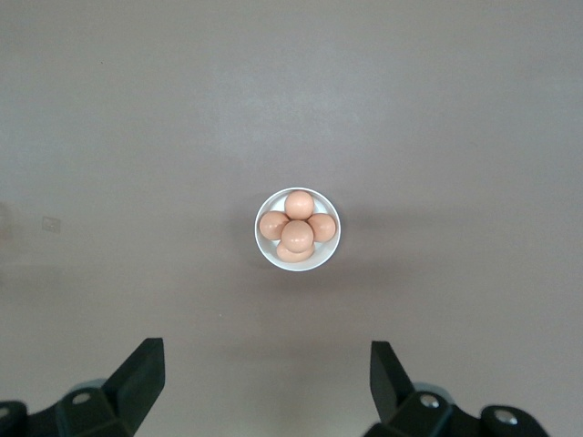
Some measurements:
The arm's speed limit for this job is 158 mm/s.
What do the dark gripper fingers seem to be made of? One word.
Plastic

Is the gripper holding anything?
No, it isn't.

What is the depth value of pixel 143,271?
56.2 cm

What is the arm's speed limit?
158 mm/s

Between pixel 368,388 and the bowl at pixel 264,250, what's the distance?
29.5 cm

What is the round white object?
It is a bowl holding several egg-like objects.

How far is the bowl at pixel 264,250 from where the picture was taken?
50.5 cm

